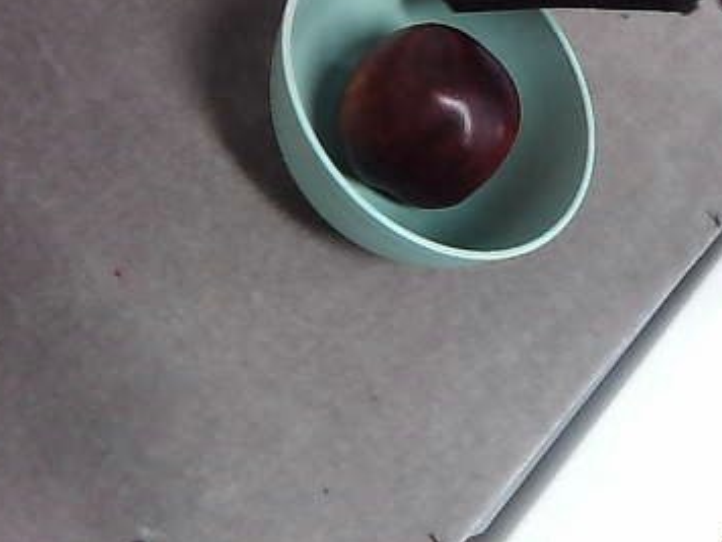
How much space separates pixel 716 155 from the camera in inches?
17.48

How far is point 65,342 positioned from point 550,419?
0.180 m

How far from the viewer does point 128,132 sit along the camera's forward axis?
0.318 m

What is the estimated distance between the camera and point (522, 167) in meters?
0.346

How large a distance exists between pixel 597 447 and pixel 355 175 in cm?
14.3

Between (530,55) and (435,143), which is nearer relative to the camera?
(435,143)

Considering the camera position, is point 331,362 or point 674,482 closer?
point 331,362

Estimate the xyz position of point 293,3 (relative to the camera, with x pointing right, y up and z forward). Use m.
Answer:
(-0.021, 0.084, 0.300)

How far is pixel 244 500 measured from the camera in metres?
0.295

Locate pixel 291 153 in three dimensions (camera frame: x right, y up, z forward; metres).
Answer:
(-0.022, 0.038, 0.307)

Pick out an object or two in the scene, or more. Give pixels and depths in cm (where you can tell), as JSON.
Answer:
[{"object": "teal bowl", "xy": [309, 120]}, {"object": "plum", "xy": [426, 110], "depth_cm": 30.6}]

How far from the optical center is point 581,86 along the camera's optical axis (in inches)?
13.24

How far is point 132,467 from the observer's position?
28.4 centimetres

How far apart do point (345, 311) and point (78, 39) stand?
0.126m

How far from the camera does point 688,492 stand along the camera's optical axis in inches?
14.51

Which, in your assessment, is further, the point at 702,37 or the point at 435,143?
the point at 702,37

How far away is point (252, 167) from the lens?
33.4 centimetres

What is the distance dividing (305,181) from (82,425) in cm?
10.4
